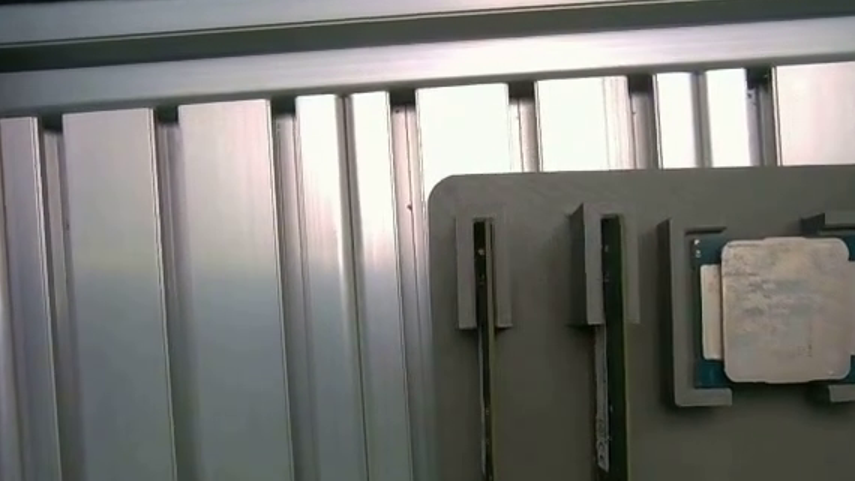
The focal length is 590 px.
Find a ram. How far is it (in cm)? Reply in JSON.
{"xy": [486, 409], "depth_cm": 17.8}
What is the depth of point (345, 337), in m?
0.199
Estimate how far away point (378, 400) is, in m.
0.198
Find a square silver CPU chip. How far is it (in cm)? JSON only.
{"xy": [783, 310], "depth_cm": 17.4}
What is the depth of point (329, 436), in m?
0.198
